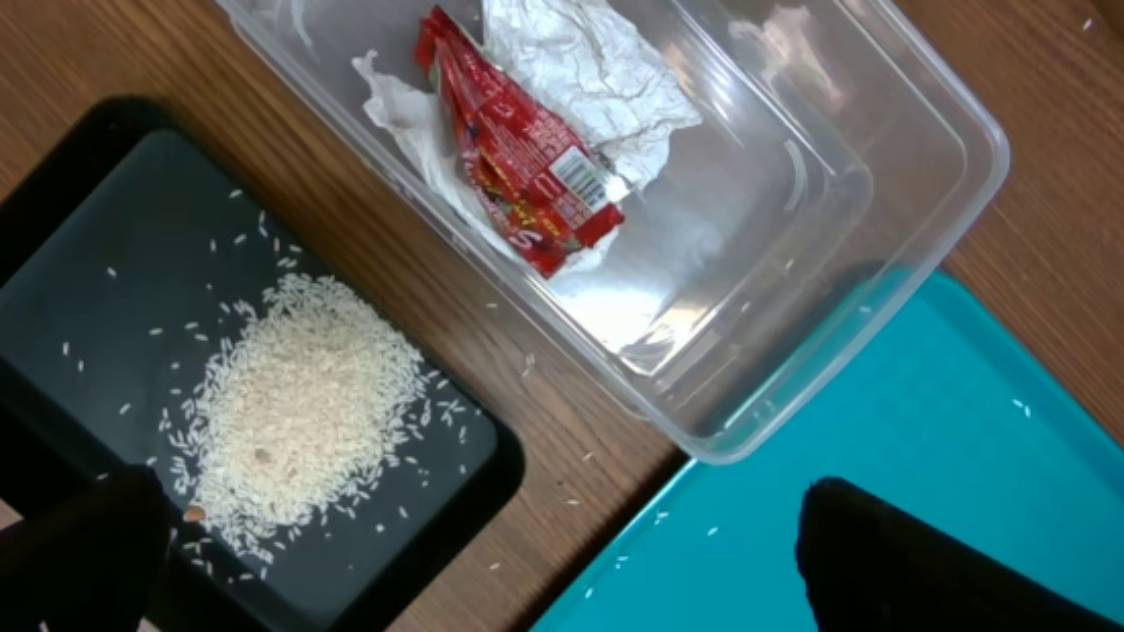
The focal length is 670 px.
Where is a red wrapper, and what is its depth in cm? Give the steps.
Position in the image: (535, 174)
Edge pixels: (418, 45), (592, 245)
Span in the image = √((592 - 418)² + (245 - 45)²) = 265 px
Actual span ≈ 13.0 cm
Depth = focal length · actual span / span in the image = 670 · 13.0 / 265 = 32.9 cm
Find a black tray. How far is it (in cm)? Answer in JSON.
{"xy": [86, 268], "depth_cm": 34.0}
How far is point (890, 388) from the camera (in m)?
0.376
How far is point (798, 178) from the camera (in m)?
0.365
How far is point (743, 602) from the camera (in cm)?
37.7
